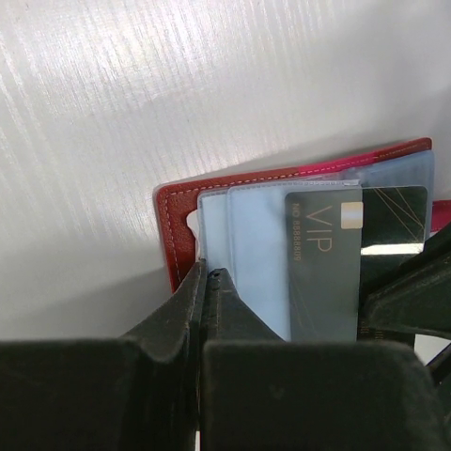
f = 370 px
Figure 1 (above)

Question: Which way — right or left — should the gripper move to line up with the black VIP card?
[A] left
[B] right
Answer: [B] right

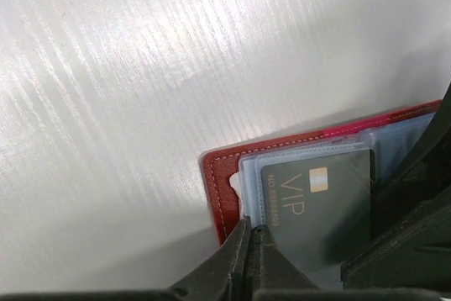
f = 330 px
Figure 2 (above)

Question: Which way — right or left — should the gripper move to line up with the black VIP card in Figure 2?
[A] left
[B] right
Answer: [B] right

